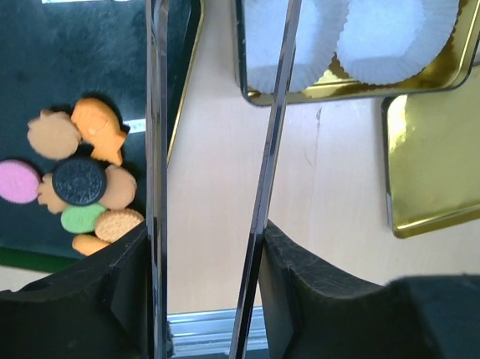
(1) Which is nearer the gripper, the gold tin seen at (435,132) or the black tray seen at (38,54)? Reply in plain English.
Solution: The black tray sits closer.
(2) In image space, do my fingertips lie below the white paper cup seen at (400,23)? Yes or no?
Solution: Yes.
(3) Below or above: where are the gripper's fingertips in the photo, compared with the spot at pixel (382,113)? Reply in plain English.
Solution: The gripper's fingertips appear below the spot at pixel (382,113) in the photo.
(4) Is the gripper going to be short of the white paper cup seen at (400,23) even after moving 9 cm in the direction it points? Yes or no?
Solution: Yes
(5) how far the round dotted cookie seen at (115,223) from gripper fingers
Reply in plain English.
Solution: The gap is 19.9 cm.
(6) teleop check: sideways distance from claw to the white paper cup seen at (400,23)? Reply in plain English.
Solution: Approximately 15.0 cm right.
